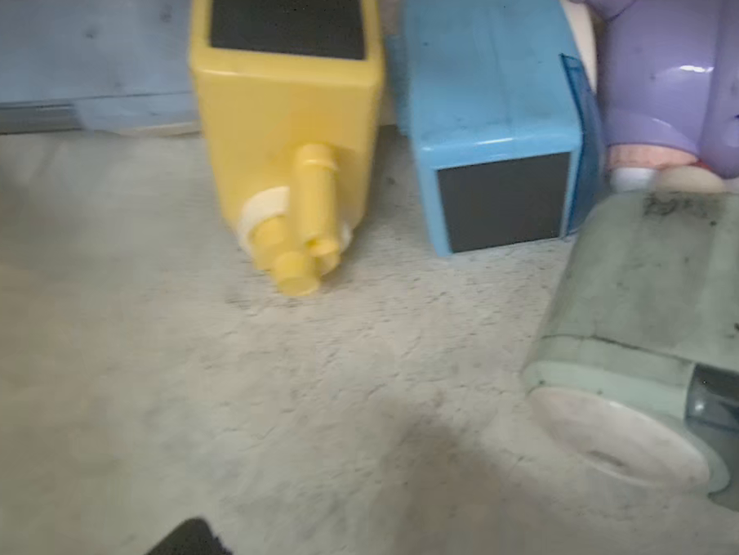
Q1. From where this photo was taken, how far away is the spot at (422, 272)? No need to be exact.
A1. 196 millimetres.

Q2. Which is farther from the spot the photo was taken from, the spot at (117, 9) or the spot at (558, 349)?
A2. The spot at (117, 9).

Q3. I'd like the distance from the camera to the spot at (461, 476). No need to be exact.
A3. 164 millimetres.

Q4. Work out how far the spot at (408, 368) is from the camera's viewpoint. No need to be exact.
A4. 181 millimetres.

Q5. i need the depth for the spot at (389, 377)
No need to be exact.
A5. 181 millimetres.

